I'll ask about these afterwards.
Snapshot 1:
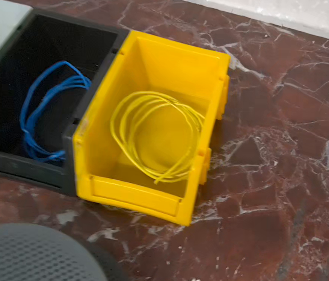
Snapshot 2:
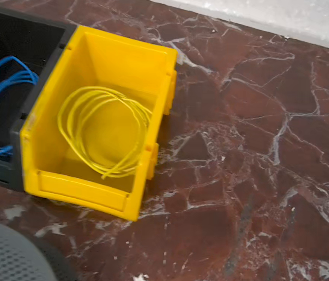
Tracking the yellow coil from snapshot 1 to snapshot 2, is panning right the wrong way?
Yes
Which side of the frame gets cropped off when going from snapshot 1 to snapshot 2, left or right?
Left
